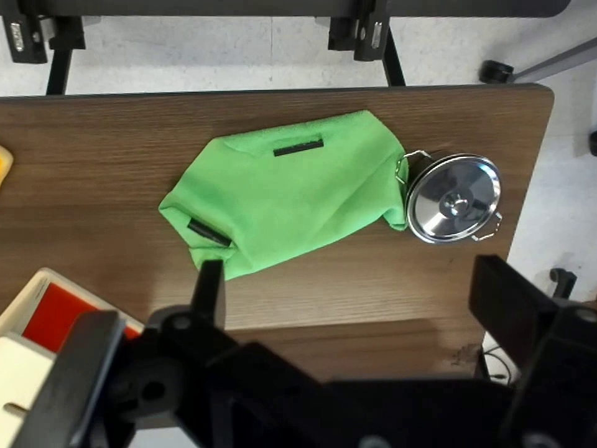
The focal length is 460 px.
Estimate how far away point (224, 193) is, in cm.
46.1
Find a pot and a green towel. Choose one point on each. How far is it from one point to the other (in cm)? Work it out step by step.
Pot: at (453, 199), depth ~ 44.0 cm
Green towel: at (285, 193), depth ~ 46.2 cm
Difference in the image plane ~ 16.2 cm
Depth difference = 46.2 - 44.0 = 2.2 cm
Distance = sqrt(difference in the image plane**2 + depth difference**2) = sqrt(16.2**2 + 2.2**2) = 16.3 cm
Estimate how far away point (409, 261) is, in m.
0.528
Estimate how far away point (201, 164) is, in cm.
45.5
